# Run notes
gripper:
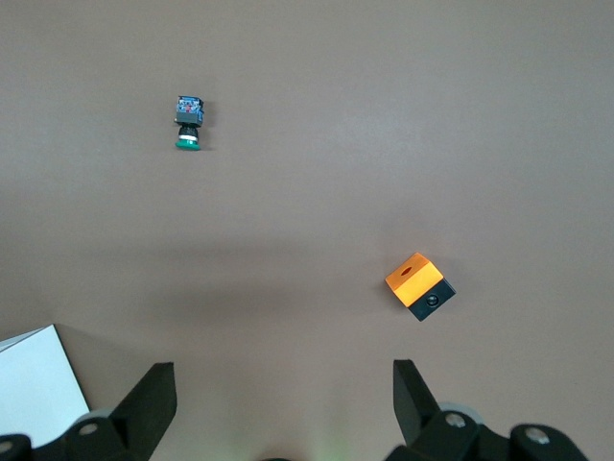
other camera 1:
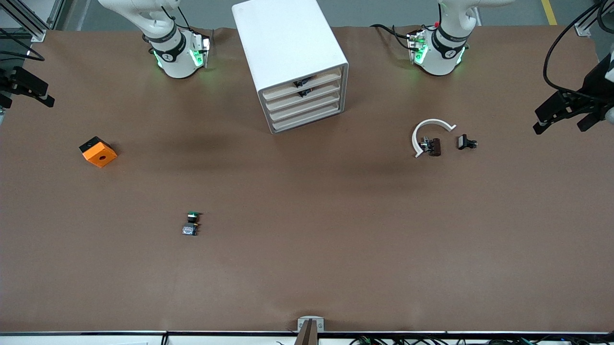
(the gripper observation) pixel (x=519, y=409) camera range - 0.663 m.
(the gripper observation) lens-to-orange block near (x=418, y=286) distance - 0.557 m.
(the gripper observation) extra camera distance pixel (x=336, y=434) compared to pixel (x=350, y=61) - 0.094 m.
